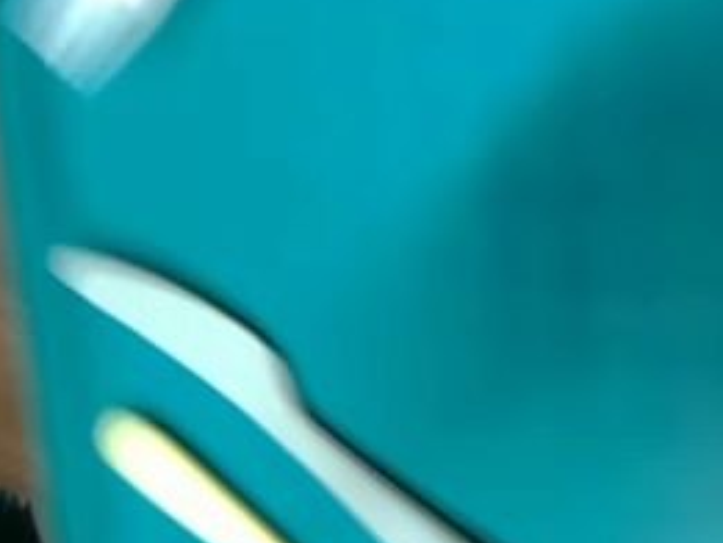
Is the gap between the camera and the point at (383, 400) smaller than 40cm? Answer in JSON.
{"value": true}
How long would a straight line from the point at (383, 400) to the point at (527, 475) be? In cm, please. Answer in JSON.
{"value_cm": 4.2}
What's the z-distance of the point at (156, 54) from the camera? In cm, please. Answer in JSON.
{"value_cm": 24.9}
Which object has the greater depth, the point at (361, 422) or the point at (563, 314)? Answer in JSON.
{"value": "point at (361, 422)"}
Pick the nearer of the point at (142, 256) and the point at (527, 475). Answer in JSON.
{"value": "point at (527, 475)"}
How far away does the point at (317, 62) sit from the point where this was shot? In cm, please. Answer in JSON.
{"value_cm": 22.3}
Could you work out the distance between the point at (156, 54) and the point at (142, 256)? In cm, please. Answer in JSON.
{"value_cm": 6.0}
